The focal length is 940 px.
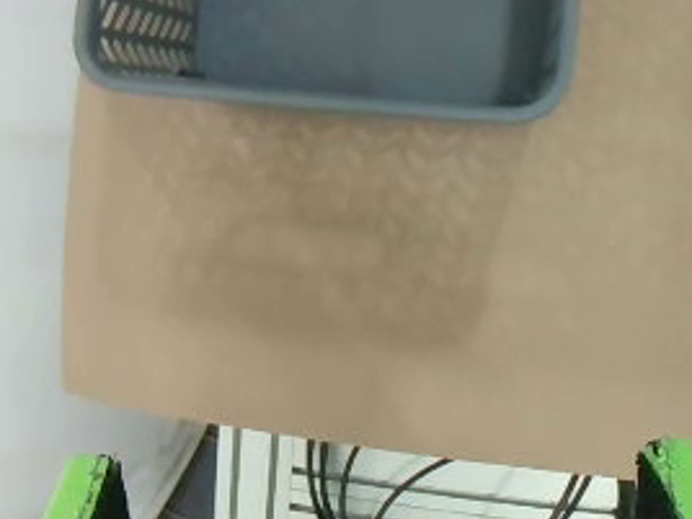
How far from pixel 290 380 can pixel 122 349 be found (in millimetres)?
107

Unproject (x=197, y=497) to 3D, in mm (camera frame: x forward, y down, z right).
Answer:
(1518, 395, -251)

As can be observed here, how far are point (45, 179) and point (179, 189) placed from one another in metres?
0.530

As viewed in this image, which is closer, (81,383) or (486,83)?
(486,83)

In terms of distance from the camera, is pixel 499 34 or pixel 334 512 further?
pixel 334 512

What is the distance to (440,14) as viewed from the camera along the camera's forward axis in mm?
496

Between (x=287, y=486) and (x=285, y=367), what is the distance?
0.191 meters

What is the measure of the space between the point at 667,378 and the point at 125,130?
1.131 ft

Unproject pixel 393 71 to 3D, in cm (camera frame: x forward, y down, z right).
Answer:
(50.4, -10.3, 2.5)

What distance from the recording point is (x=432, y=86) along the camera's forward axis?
1.645ft

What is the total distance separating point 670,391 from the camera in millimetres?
497

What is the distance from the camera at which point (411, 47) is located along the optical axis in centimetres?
50.1

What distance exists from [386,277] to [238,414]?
0.122 meters

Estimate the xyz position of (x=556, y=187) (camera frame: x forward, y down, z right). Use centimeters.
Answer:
(49.7, -3.9, 11.4)

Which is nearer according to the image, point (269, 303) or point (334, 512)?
point (269, 303)

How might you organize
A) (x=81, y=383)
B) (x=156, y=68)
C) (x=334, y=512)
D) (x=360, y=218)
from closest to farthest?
(x=156, y=68), (x=360, y=218), (x=81, y=383), (x=334, y=512)

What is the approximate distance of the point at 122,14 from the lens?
439 millimetres

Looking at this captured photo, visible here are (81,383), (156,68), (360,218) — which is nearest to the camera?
(156,68)

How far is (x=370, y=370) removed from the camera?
1.740 ft

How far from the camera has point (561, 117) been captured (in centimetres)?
49.2

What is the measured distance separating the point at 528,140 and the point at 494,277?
3.04 inches

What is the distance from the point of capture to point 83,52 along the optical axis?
40.7 centimetres

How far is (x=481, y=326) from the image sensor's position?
0.514 m
